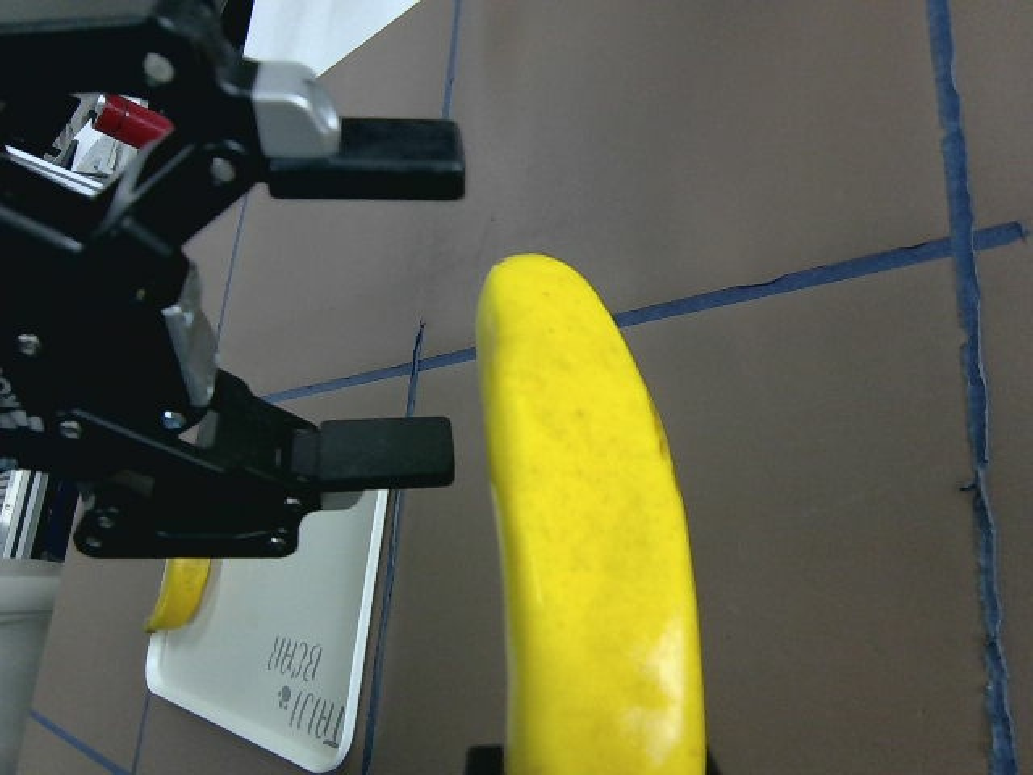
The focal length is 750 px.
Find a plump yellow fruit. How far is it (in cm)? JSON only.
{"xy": [589, 512], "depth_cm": 12.2}
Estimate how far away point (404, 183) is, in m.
0.146
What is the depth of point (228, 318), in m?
0.906
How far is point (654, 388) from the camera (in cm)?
44.1
